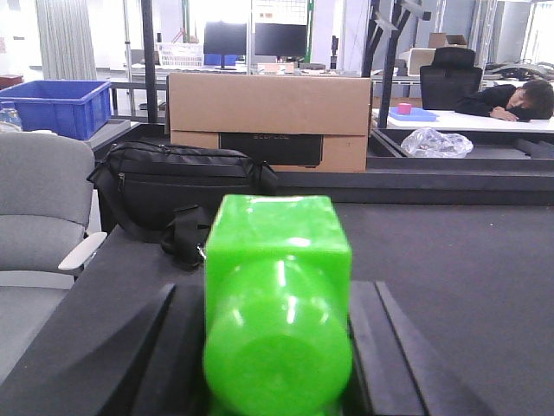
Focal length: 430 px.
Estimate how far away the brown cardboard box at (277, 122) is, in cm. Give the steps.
Actual size: about 44.4 cm
Edges: (170, 119), (367, 125)
Size in the image = sqrt((367 - 170)^2 + (125 - 119)^2) = 197 px
Distance from the camera = focal length * actual size / size in the image = 430 * 44.4 / 197 = 96.9 cm
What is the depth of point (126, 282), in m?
0.68
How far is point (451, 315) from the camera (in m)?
0.61
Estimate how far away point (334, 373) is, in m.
0.07
